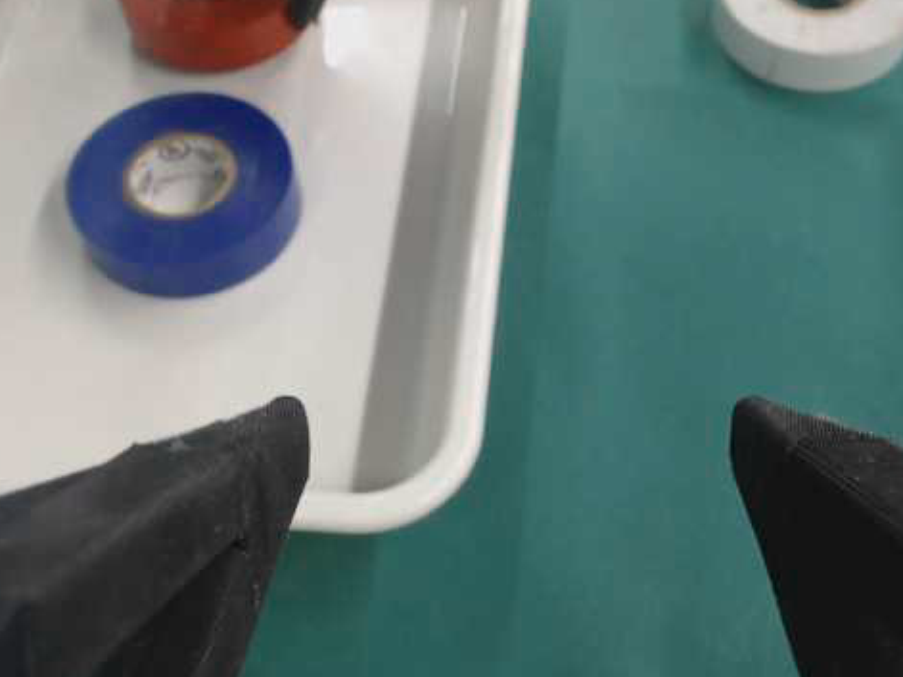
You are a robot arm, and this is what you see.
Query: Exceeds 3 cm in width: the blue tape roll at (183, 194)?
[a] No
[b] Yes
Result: b
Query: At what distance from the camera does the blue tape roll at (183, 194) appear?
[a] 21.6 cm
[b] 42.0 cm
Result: b
